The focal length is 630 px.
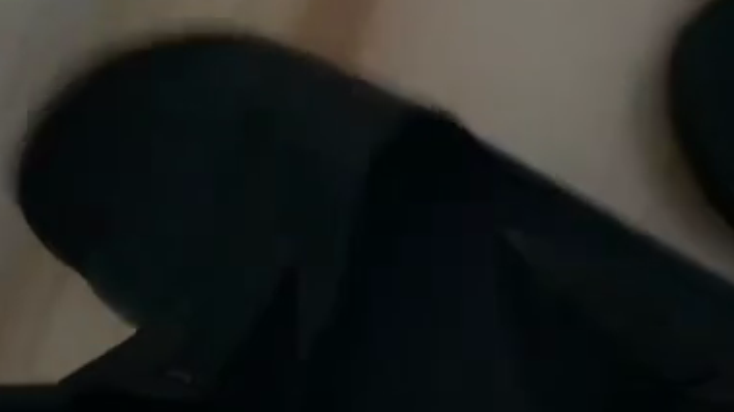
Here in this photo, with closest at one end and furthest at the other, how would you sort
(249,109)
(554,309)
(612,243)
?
(554,309) → (612,243) → (249,109)

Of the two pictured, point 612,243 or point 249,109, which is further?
point 249,109

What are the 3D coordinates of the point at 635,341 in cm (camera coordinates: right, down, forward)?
(2.9, 1.4, 7.0)

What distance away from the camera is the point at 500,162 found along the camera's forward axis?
0.699 ft

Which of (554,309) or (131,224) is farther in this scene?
(131,224)

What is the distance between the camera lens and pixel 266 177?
0.712ft

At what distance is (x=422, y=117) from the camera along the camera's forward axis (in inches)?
8.49

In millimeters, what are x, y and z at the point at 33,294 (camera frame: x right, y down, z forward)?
(-134, 35, 249)

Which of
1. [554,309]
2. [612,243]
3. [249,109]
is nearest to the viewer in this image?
[554,309]

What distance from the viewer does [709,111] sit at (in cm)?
17.7

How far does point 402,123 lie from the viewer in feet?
0.696

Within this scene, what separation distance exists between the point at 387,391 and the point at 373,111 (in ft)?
0.303

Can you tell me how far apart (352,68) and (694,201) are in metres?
0.124

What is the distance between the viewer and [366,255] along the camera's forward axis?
0.699 ft

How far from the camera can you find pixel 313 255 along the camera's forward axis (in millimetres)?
210

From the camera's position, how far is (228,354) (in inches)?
2.57

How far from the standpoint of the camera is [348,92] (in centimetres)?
22.0

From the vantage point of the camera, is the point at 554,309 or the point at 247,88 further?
the point at 247,88

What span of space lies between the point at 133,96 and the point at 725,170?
20.3 cm

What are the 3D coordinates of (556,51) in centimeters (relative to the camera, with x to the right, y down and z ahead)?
(6.6, -5.4, 21.9)

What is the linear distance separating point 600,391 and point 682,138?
0.135 metres

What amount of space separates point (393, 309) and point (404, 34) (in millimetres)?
100

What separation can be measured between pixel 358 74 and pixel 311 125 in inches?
1.20
